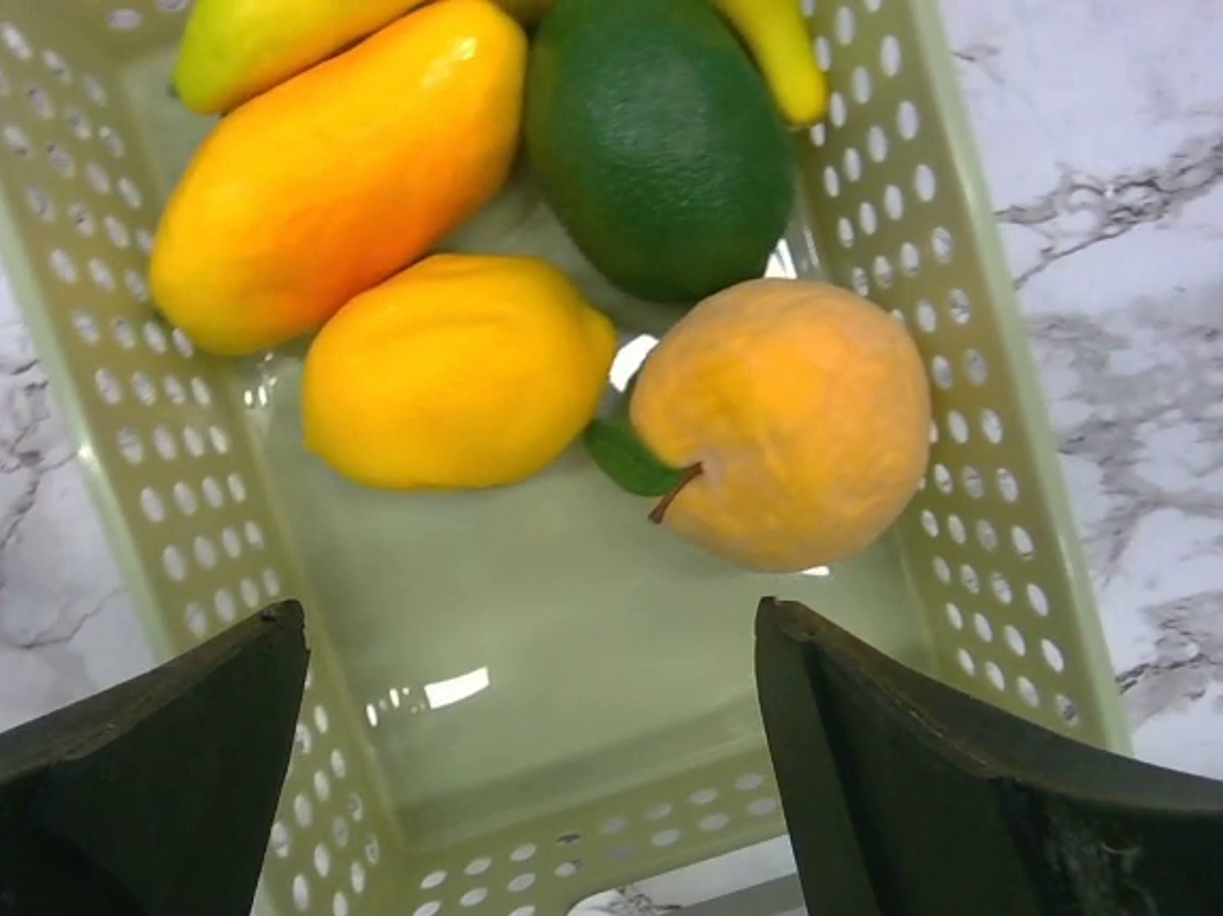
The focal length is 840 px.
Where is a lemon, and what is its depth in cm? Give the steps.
Position in the image: (459, 373)
Edges: (305, 371), (606, 371)
Span in the image = 606 - 305 = 301 px
True span ~ 7.8 cm
Depth = focal length * true span / span in the image = 840 * 7.8 / 301 = 21.8 cm
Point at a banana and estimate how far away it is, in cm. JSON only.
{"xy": [804, 79], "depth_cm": 20.9}
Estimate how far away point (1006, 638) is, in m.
0.22
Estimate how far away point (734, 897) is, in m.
0.21
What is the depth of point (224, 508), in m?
0.23
